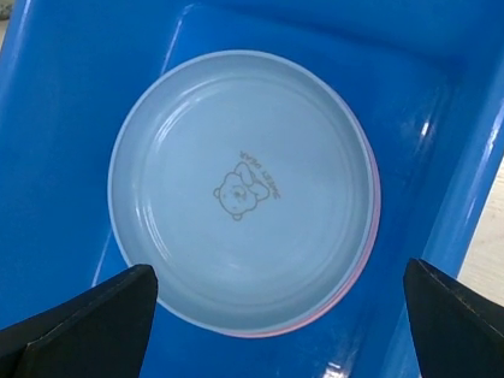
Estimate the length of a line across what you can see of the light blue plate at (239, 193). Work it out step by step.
Real size ≈ 20.2 cm
Edge pixels: (154, 85), (336, 302)
Apparent size = √((336 - 154)² + (302 - 85)²) = 283 px
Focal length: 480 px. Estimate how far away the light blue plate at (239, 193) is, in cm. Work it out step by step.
Depth = focal length × real size / apparent size = 480 × 20.2 / 283 = 34.3 cm
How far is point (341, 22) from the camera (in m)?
0.340
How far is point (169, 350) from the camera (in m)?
0.396
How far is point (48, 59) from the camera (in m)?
0.318
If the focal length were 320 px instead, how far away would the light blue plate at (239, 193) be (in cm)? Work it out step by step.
Depth = focal length × real size / apparent size = 320 × 20.2 / 283 = 22.8 cm
